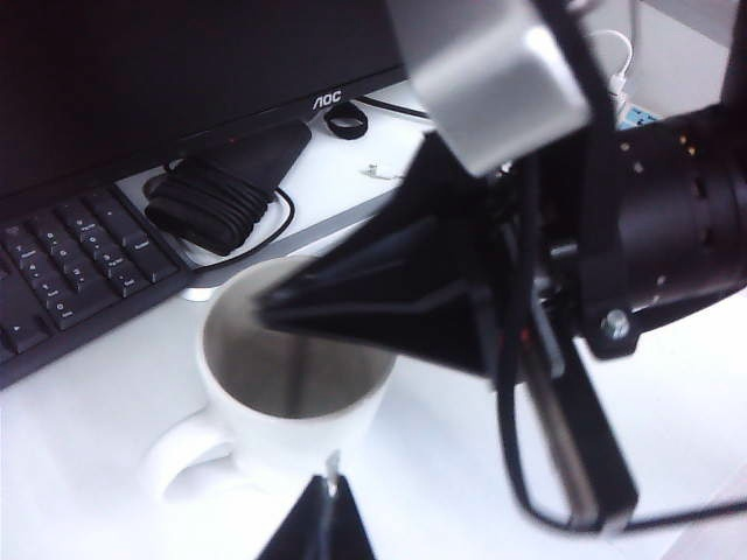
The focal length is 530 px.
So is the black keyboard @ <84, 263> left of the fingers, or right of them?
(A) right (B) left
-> B
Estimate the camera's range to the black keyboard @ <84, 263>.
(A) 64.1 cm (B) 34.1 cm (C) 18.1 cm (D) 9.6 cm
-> B
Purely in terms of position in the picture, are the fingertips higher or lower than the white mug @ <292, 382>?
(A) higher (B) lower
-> B
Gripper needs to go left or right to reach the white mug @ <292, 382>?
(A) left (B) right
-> A
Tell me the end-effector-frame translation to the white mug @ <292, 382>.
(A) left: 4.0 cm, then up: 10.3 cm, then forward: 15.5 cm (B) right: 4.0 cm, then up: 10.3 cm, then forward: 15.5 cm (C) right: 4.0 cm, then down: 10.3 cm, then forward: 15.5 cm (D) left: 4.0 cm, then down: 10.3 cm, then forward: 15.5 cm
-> D
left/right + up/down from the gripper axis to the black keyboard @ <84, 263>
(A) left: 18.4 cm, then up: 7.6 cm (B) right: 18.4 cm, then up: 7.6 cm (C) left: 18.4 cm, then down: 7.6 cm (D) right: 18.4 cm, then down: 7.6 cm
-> C
